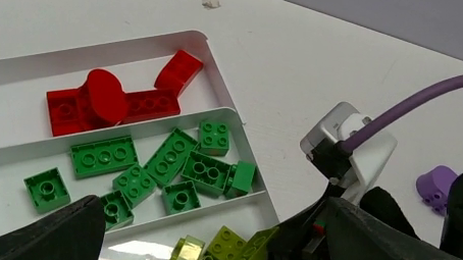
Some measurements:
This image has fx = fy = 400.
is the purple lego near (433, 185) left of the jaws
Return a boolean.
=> false
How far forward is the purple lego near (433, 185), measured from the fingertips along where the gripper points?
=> Something like 20.5 cm.
